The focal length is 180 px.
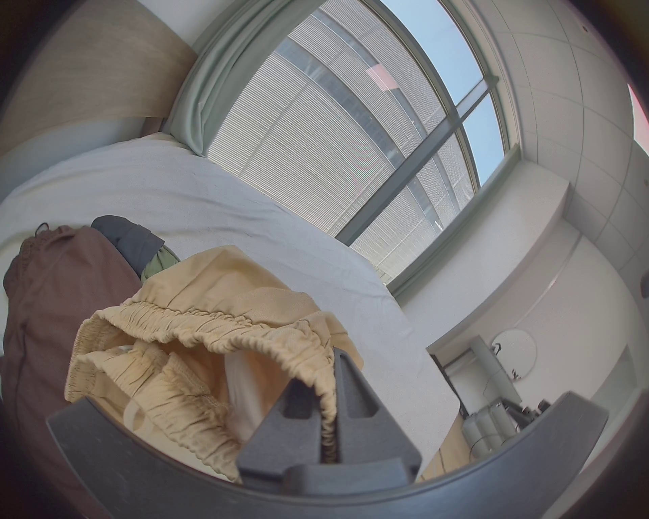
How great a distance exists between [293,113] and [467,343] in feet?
10.11

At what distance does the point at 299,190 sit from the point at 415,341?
1335mm

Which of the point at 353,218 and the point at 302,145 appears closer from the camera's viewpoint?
the point at 302,145

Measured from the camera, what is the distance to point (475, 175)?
5.157 feet

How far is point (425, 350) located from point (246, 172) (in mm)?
1704

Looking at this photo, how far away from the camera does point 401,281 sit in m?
2.01

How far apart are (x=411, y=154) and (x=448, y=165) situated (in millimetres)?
500

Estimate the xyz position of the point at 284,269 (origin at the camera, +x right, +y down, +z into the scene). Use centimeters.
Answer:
(-13.7, 3.3, 59.9)

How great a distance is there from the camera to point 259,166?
106.2 cm

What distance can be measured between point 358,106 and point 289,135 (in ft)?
1.81

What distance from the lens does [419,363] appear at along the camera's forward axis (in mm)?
765

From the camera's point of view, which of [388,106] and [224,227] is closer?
[224,227]

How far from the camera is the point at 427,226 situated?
184.2 centimetres

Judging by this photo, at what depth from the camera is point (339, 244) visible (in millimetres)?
1428

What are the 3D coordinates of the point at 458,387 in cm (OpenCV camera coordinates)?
(178.9, 168.9, 163.7)

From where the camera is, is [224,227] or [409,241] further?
[409,241]

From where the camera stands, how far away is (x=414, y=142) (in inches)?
50.44

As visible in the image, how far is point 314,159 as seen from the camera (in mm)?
1160

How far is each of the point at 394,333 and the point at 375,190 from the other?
1199mm

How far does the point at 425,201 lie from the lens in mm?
1614

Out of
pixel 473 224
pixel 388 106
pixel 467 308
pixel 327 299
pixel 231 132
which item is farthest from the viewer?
pixel 473 224

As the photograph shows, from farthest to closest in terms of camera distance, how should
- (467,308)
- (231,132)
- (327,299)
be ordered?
(467,308) → (231,132) → (327,299)

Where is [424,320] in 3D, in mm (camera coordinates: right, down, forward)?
(1163, 696, 1805)
